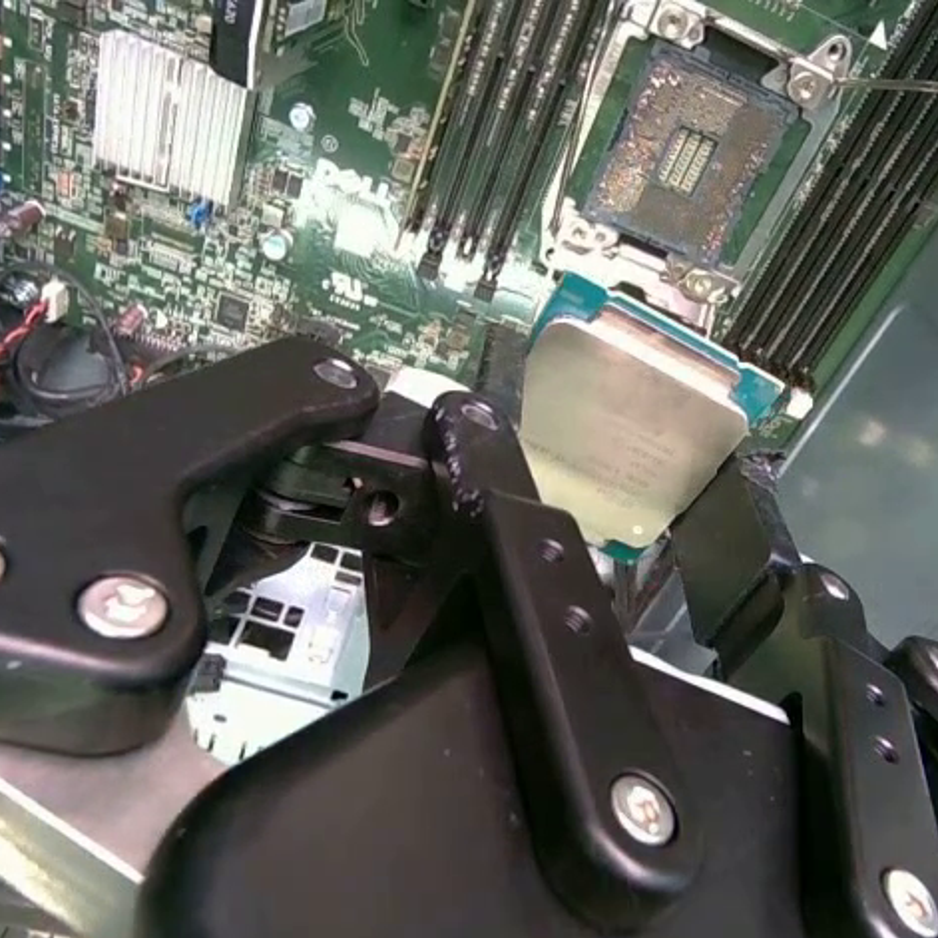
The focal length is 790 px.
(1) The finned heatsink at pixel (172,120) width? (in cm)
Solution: 4.7 centimeters.
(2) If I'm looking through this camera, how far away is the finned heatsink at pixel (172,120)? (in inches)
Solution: 9.7 inches.
